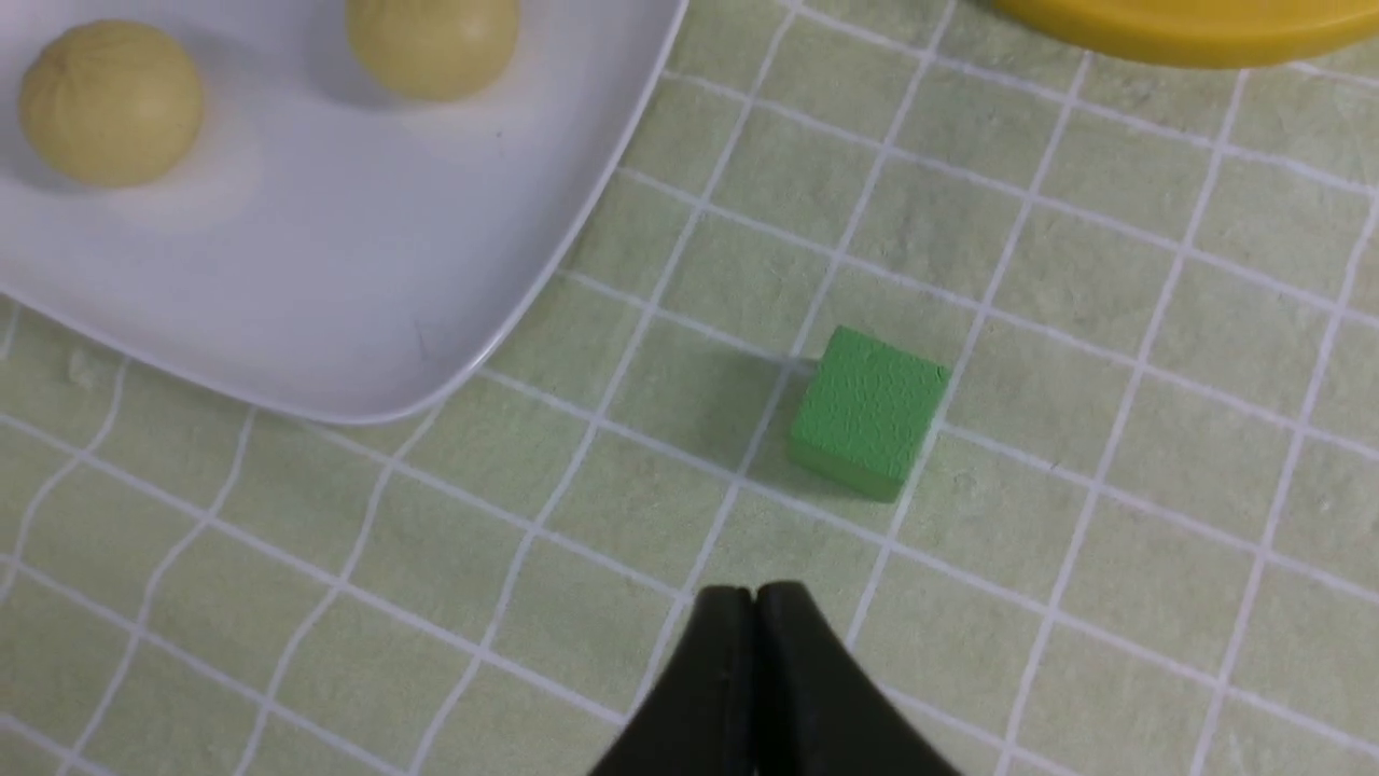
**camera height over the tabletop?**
29.0 centimetres.

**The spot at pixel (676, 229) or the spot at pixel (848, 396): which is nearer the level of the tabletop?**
The spot at pixel (676, 229).

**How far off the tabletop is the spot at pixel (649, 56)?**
1.7 centimetres.

